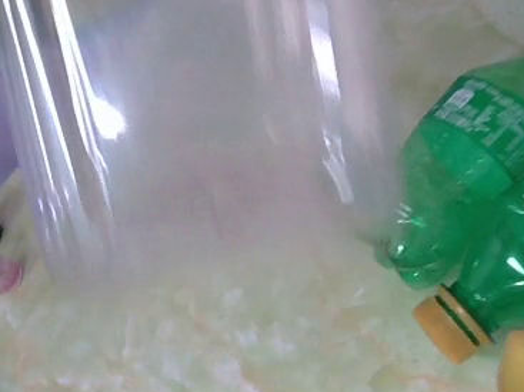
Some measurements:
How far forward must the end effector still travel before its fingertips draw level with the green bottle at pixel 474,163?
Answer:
approx. 0.167 m
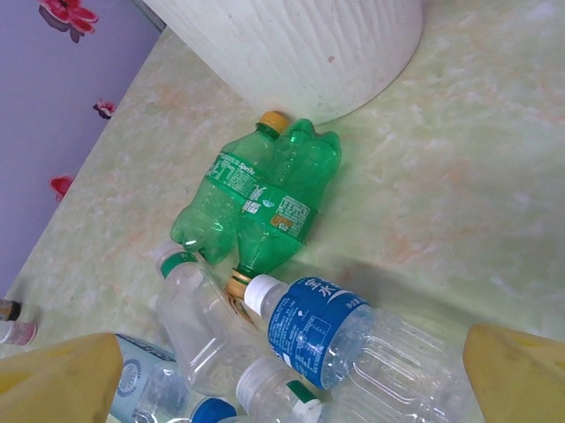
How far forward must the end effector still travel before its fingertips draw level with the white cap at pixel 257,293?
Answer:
approx. 0.143 m
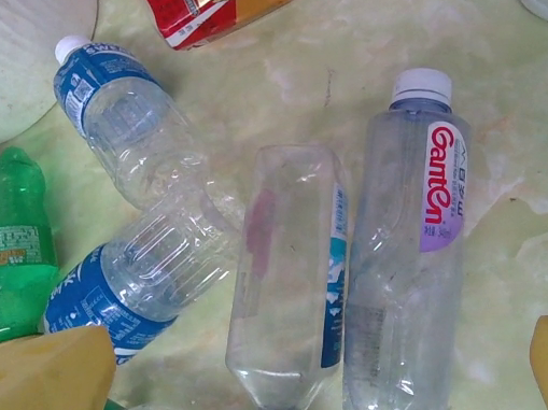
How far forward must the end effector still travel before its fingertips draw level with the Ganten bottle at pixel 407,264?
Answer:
approx. 0.087 m
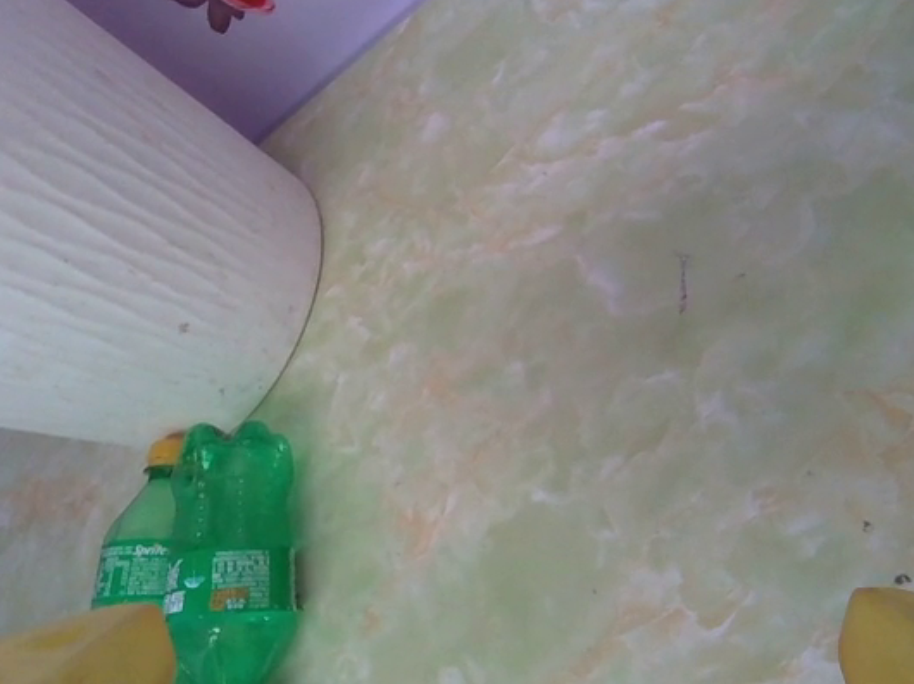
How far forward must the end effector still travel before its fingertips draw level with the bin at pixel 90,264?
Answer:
approx. 0.237 m
